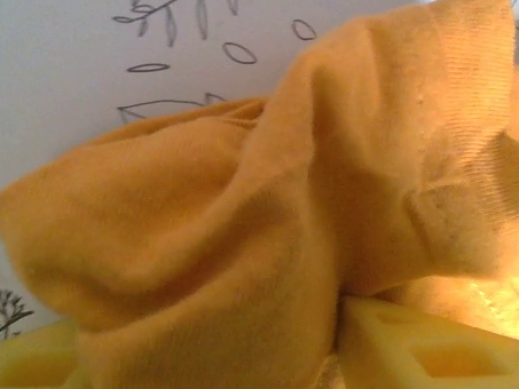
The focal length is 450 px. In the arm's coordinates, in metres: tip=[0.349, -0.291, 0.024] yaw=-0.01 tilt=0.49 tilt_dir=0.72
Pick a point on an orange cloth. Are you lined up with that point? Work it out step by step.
Orange cloth: at (201, 238)
Spot straight below the gripper: (247, 315)
Error right in the image ≈ -0.015 m
Error up in the image ≈ 0.025 m
Image right, in the arm's axes = (cos(yaw), sin(yaw)) = (cos(-0.01), sin(-0.01)) = (1.000, -0.010)
Image up, in the arm's axes = (-sin(yaw), cos(yaw)) = (0.010, 1.000)
Move = error right · image right + error up · image up = -0.015 · (1.000, -0.010) + 0.025 · (0.010, 1.000) = (-0.015, 0.025) m
Goal = tip + move = (0.349, -0.291) + (-0.015, 0.025) = (0.334, -0.266) m
Distance to move = √((-0.015)² + 0.025²) = 0.029 m
Lined up (within 0.02 m)? 0.029 ≥ 0.02, so no
